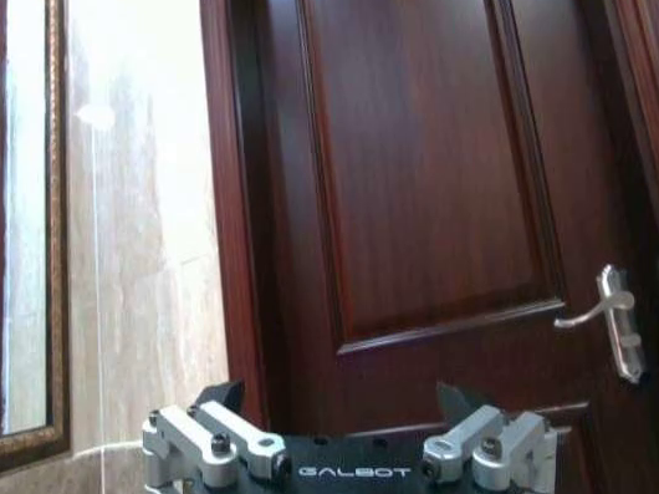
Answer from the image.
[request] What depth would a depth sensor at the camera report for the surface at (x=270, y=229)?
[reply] 92.0 cm
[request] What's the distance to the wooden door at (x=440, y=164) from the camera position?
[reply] 83.1 cm
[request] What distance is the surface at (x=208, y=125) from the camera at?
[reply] 93.2 cm
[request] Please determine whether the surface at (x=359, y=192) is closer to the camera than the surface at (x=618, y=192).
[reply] no
